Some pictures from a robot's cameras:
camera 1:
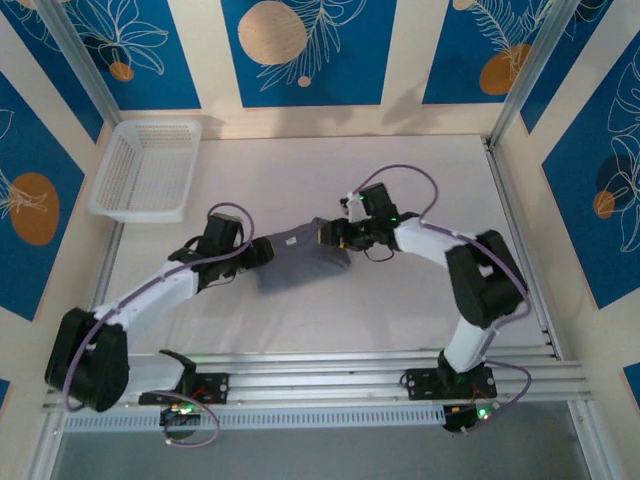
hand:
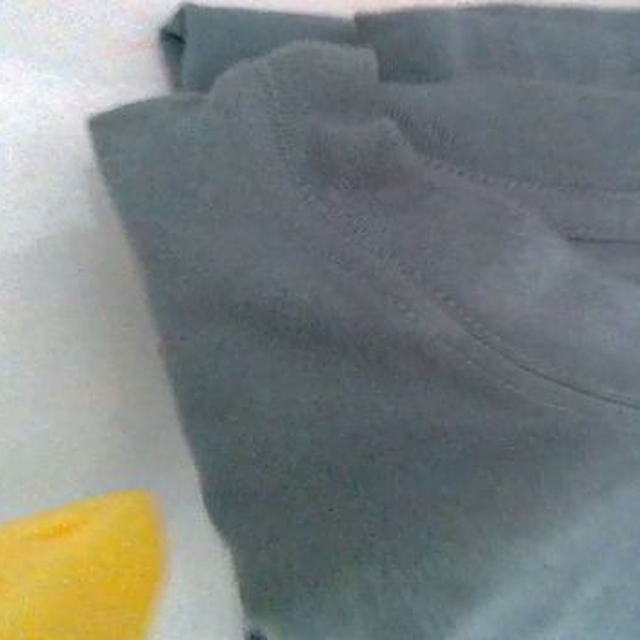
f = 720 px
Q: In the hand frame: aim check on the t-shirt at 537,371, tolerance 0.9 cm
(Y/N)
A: N.
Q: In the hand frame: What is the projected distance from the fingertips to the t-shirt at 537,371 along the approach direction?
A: 5 cm.
